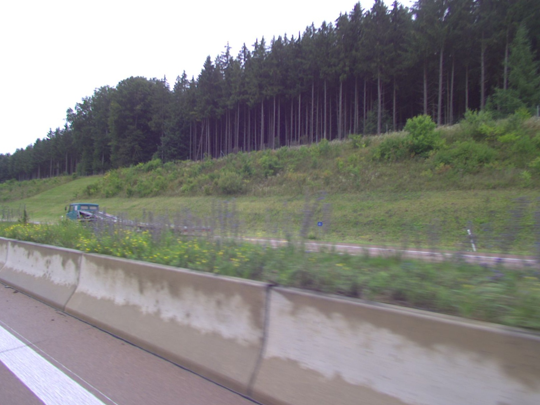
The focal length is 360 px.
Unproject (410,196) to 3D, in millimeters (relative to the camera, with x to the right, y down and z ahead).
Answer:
(11293, -449, 29472)

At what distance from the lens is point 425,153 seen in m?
36.0

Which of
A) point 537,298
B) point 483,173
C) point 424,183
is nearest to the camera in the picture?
point 537,298

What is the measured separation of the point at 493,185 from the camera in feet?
88.9

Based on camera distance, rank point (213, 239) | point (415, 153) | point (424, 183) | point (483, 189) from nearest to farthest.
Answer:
point (213, 239) → point (483, 189) → point (424, 183) → point (415, 153)

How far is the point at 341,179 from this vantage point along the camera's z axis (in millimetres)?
36282

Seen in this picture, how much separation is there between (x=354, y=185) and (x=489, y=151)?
36.4 feet

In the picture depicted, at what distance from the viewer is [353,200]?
1264 inches

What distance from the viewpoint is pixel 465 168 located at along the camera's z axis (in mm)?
30409

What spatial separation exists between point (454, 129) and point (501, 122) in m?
5.24

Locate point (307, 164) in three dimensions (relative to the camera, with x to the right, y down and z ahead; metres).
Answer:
(4.61, -4.65, 45.02)

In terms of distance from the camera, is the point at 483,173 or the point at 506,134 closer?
the point at 483,173

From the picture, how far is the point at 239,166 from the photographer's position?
52.0m

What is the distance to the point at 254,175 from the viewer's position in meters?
47.6

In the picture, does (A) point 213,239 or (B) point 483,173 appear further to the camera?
(B) point 483,173

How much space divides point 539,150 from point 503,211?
7.46 metres

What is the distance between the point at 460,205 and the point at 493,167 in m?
4.04

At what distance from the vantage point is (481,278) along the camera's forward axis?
2894mm

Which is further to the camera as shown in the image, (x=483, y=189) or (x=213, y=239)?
(x=483, y=189)

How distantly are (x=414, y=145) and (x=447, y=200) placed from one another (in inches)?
412

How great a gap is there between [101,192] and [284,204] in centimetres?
4760

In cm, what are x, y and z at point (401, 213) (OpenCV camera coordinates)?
(978, 78, 2737)

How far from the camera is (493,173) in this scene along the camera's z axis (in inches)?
1136
